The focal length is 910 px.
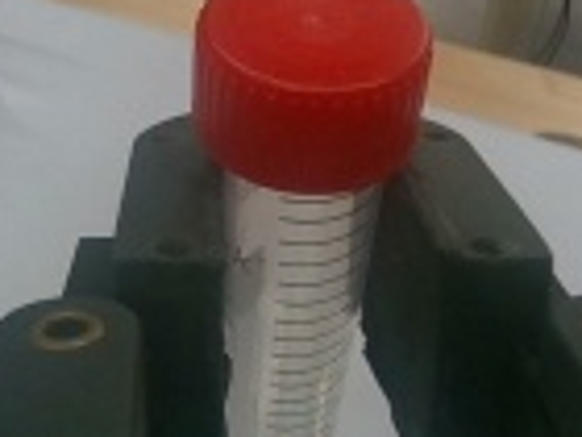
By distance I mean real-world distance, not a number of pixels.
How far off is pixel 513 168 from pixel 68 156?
200mm

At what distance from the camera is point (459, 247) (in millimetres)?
79

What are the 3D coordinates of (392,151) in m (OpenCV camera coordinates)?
(0.009, -0.006, 0.086)

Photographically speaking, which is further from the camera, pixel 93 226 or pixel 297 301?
pixel 93 226

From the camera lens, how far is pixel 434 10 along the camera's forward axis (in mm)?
2019

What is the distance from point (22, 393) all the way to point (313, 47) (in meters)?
0.038

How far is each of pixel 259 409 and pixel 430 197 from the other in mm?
35

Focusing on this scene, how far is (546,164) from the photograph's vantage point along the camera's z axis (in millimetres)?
422

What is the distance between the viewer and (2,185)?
37.8 cm

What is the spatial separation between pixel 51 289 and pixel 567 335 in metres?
0.285

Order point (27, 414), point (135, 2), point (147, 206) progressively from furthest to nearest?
point (135, 2) → point (147, 206) → point (27, 414)

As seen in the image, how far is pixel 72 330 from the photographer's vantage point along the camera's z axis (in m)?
0.072

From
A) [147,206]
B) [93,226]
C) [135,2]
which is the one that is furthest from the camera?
[135,2]

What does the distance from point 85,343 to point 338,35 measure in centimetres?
3.5

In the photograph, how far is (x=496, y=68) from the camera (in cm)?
52.3

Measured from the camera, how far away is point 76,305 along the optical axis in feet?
0.242

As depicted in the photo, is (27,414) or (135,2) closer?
(27,414)

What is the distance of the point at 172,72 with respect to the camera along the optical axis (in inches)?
17.92

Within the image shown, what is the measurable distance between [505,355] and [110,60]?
406mm

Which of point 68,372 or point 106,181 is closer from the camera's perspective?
point 68,372

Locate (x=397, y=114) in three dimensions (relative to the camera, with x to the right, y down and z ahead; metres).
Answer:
(0.009, -0.009, 0.083)

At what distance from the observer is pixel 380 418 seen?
0.305 m

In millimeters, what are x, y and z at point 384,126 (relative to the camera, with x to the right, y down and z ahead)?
(8, -8, 83)
